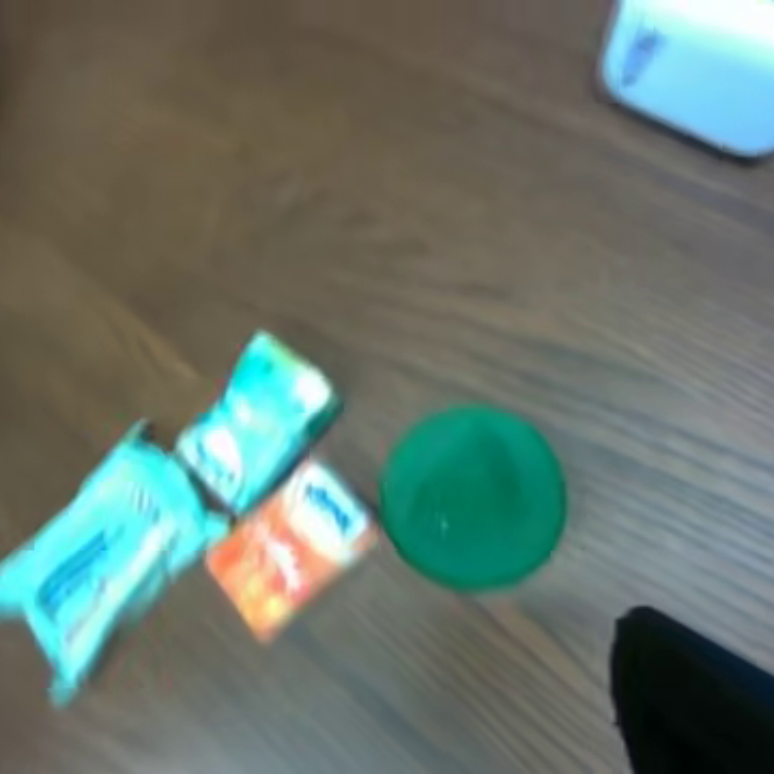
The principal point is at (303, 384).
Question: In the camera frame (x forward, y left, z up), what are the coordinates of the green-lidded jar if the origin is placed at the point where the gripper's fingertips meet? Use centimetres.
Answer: 15.1, -6.0, -0.6

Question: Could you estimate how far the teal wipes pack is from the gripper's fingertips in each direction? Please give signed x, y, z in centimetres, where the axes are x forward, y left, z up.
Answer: 25.6, 10.4, -5.7

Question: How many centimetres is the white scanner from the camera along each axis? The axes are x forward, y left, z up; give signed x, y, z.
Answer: 28.7, -17.7, 13.7

